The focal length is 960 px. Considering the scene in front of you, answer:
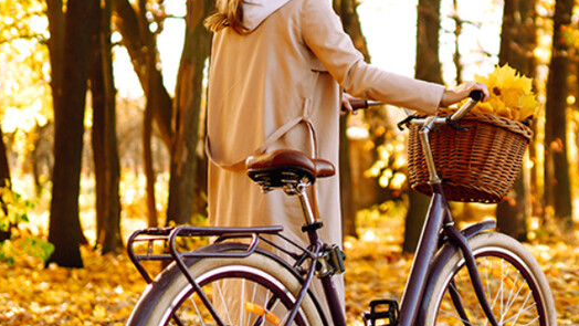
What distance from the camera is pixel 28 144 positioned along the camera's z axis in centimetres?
2378

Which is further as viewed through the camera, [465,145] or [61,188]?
[61,188]

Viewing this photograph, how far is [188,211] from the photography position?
11067 mm

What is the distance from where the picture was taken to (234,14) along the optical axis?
11.7 feet

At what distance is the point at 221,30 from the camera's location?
3697mm

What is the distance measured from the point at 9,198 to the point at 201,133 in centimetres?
306

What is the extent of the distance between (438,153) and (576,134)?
20207 mm

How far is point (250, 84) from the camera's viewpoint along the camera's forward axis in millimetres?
3599

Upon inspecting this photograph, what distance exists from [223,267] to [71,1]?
25.7 feet

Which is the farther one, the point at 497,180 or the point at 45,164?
the point at 45,164

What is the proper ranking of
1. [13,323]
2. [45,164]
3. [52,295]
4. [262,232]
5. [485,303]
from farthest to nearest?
[45,164] → [52,295] → [13,323] → [485,303] → [262,232]

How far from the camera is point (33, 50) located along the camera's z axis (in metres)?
17.3

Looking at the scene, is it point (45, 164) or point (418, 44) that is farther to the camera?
point (45, 164)

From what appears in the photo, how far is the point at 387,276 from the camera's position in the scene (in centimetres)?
1061

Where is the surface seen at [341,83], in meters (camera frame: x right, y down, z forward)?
(0.19, -0.29, 3.50)

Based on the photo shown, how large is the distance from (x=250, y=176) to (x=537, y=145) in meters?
21.1

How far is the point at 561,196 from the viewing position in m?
16.5

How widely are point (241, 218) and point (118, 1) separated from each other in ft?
36.7

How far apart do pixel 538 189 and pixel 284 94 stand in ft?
70.0

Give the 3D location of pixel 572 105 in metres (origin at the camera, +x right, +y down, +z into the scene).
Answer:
(6.14, -1.25, 20.29)

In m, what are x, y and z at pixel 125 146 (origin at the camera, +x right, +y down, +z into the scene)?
(-6.54, -0.67, 39.57)

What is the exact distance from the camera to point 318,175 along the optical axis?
3354 mm

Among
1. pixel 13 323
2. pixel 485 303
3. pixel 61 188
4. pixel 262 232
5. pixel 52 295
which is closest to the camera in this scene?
pixel 262 232
